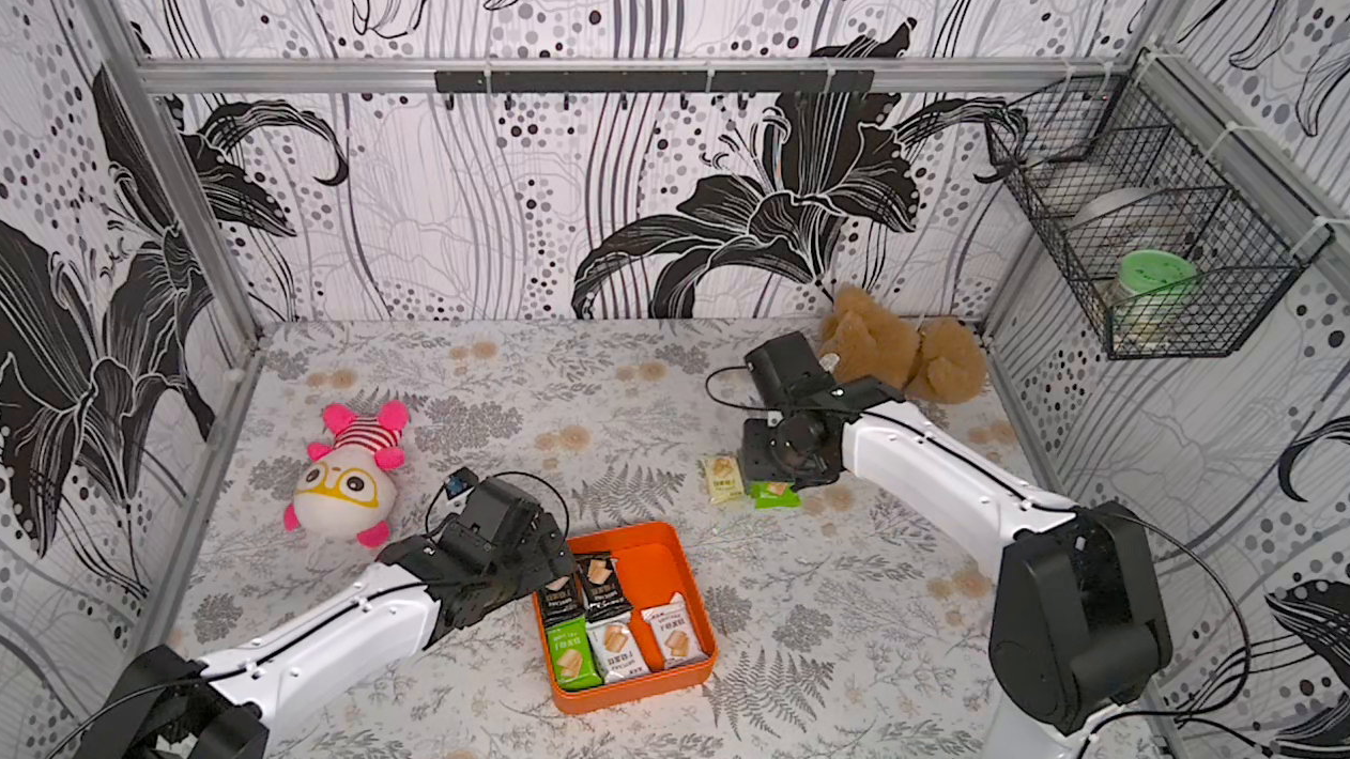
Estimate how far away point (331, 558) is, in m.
0.985
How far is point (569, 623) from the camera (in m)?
0.896
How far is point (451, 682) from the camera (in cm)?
88.7
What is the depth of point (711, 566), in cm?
97.4
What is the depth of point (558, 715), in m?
0.859
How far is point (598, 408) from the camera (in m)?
1.142
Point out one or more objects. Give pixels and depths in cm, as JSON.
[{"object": "pink white plush toy", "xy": [342, 481], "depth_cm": 96.4}]
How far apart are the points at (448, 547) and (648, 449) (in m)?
0.462
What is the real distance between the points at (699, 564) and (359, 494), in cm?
42.9
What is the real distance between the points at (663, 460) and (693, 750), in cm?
38.3
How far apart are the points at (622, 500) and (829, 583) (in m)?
0.278
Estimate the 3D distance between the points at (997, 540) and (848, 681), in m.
0.425
